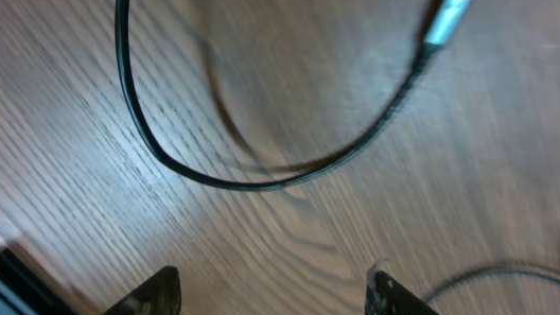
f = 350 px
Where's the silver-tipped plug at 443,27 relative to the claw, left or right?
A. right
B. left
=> A
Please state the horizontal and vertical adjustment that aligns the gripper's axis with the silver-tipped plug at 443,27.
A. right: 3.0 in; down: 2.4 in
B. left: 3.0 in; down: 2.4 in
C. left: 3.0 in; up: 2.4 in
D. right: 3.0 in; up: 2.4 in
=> D
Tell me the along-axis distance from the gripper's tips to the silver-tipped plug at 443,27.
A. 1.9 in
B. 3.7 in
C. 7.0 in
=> B
